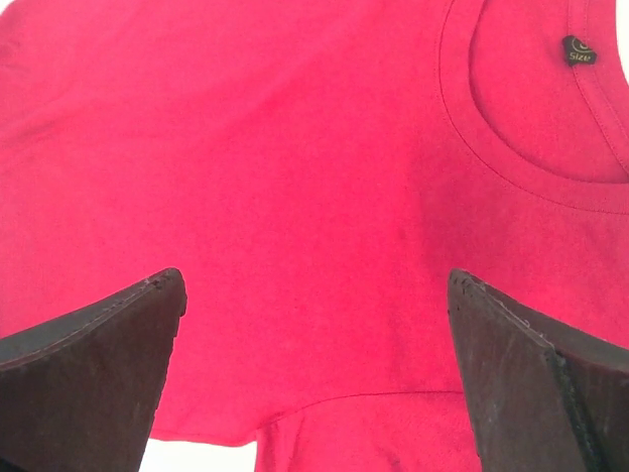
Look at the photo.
At which pixel can you see a red cloth, and how far away, in metres?
(237,169), 0.325 m
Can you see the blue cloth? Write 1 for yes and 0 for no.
0
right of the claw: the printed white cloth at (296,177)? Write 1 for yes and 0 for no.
There isn't a printed white cloth in this view.
